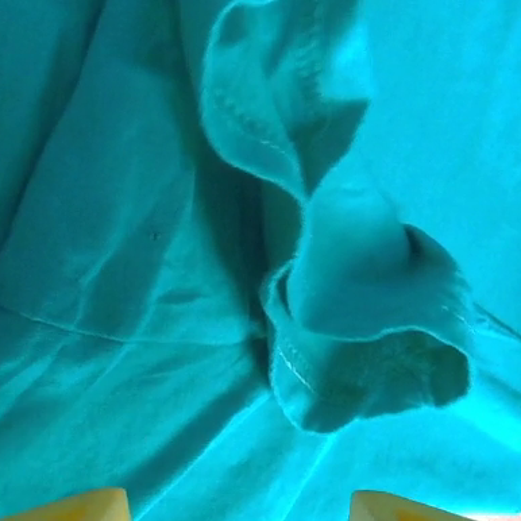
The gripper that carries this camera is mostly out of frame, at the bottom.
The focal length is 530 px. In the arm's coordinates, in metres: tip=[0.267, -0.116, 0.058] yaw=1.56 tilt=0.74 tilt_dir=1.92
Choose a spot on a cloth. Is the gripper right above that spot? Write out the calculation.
Cloth: at (244, 263)
Spot straight below the gripper: (117, 432)
Gap right in the image ≈ 0.039 m
Gap up in the image ≈ 0.037 m
Image right, in the arm's axes = (cos(yaw), sin(yaw)) = (cos(1.56), sin(1.56)) = (0.011, 1.000)
Image up, in the arm's axes = (-sin(yaw), cos(yaw)) = (-1.000, 0.011)
Move = gap right · image right + gap up · image up = 0.039 · (0.011, 1.000) + 0.037 · (-1.000, 0.011) = (-0.037, 0.039) m
Target = tip + move = (0.267, -0.116) + (-0.037, 0.039) = (0.230, -0.077) m
Distance to move = √((-0.037)² + 0.039²) = 0.054 m
Lined up (within 0.02 m)? 0.054 ≥ 0.02, so no
